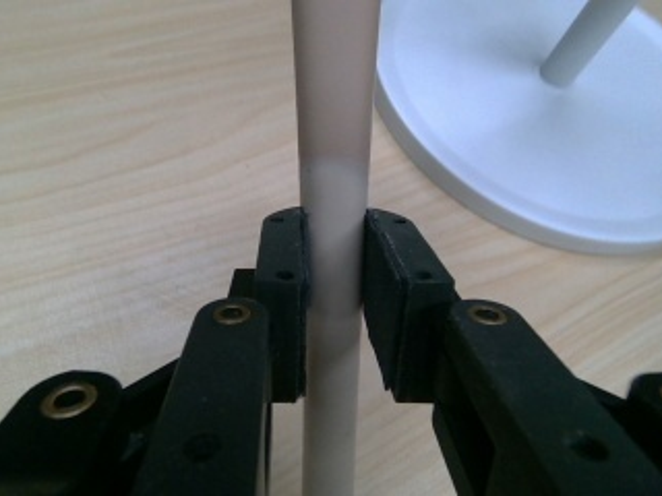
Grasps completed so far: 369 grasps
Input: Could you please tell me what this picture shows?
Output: It shows a close-up view of black gripper jaws closed around a smooth, pale pole, with a white disc and an attached rod at the upper right.
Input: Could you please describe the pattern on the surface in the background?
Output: The surface has a pale wood-grain pattern with fine, light brown streaks.
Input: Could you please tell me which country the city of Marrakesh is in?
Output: Morocco
Input: Tell me if the point at (336, 207) is beyond 16 centimeters from the camera.
Output: No.
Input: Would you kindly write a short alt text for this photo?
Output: A black robotic gripper holds a pale rod above a light wooden surface, with a round white base nearby.
Input: For my depth test, please say which of point (627, 112) and point (106, 215) is the farther object. Answer in a sentence.
Output: Point (627, 112) sits farther back.
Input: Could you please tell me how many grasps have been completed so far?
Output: So far, 369 grasps have been completed.
Input: Report the point-to-point distance between the point at (336, 207) and point (524, 246). A rough figure will do. Tell me briefly.
Output: Approximately 15 centimeters.
Input: quick q: point (487, 176) under 50 centimeters from the cam?
Output: Yes.
